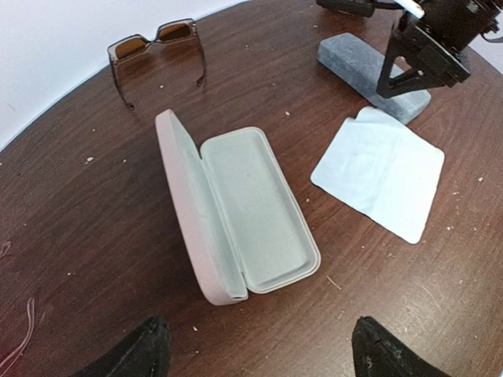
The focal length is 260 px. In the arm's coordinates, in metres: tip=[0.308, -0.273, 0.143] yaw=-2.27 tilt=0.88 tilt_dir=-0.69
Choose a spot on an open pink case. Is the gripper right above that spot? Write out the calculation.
Open pink case: at (235, 213)
Where the gripper would land: (263, 324)
Gap right in the picture ≈ -0.027 m
Gap up in the picture ≈ 0.103 m
Picture right, in the arm's axes = (cos(yaw), sin(yaw)) = (cos(-2.27), sin(-2.27)) = (-0.644, -0.765)
Picture up, in the arm's axes = (-sin(yaw), cos(yaw)) = (0.765, -0.644)
Move = gap right · picture right + gap up · picture up = -0.027 · (-0.644, -0.765) + 0.103 · (0.765, -0.644) = (0.096, -0.046) m
Goal = tip + move = (0.308, -0.273) + (0.096, -0.046) = (0.404, -0.319) m
Distance to move = √(0.096² + (-0.046)²) = 0.106 m
Lined up (within 0.02 m)? 0.106 ≥ 0.02, so no
